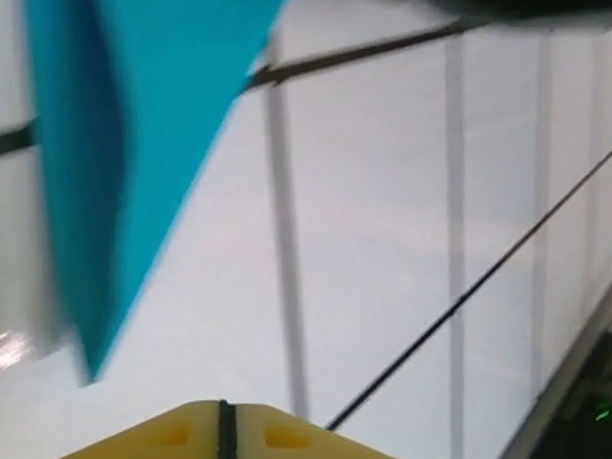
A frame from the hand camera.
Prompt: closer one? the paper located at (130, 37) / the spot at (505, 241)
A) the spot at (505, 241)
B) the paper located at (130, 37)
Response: B

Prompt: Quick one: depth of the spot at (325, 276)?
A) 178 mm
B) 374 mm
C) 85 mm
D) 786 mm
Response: A

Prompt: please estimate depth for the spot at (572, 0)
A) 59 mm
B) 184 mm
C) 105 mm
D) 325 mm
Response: C

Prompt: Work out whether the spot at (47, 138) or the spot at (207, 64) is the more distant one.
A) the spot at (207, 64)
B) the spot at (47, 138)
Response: A

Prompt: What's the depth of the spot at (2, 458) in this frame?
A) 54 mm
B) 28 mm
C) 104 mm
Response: C

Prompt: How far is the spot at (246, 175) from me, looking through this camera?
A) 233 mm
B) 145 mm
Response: B

